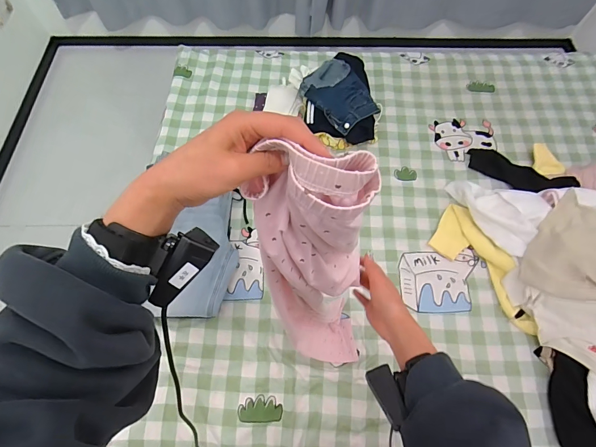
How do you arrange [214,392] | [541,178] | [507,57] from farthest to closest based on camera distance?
1. [507,57]
2. [541,178]
3. [214,392]

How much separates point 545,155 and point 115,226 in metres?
1.368

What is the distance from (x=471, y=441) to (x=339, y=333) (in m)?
0.655

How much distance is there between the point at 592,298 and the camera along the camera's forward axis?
91.1 cm

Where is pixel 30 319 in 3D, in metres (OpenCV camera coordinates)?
(-0.174, 0.063, 0.224)

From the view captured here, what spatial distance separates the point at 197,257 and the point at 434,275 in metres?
0.925

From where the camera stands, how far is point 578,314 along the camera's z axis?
2.998 ft

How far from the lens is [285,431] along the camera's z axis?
0.864 metres

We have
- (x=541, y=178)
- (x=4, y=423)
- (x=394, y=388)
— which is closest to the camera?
(x=4, y=423)

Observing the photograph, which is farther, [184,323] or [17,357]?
[184,323]

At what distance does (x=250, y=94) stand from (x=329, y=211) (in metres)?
1.194

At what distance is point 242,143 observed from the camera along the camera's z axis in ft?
0.857

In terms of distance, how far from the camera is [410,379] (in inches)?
15.77

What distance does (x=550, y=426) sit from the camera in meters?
0.885

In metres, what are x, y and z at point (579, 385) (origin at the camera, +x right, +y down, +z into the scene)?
(0.725, 0.417, 0.888)

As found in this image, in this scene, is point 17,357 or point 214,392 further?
point 214,392

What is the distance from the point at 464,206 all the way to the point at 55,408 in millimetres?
1152

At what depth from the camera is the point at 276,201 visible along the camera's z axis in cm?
31.6

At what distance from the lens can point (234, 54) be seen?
1460 millimetres

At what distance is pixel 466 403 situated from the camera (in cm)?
34.0

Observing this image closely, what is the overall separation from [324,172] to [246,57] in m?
1.391

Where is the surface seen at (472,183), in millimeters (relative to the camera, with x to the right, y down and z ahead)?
(597, -137, 1181)
